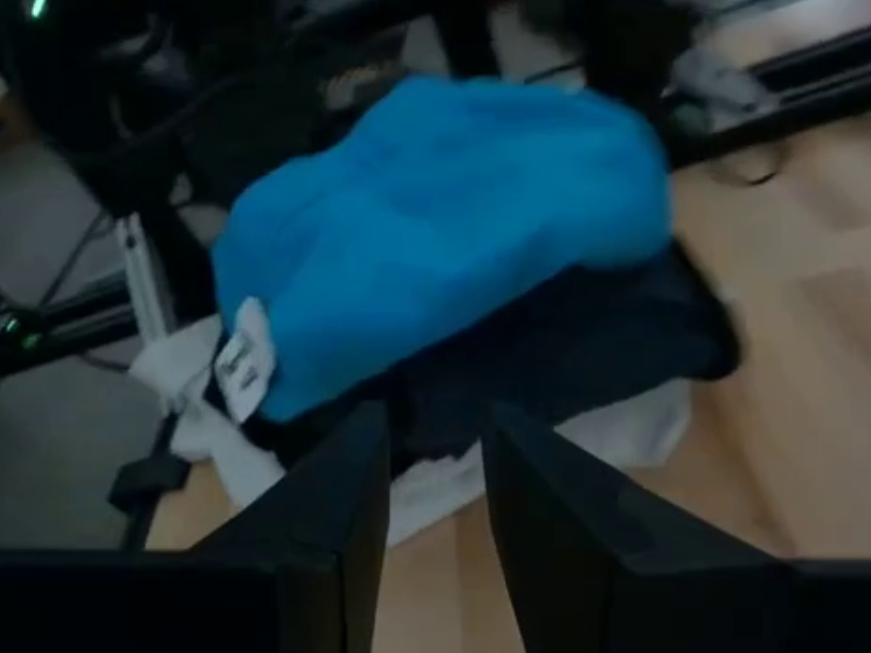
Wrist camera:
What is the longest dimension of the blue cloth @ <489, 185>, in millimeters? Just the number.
180

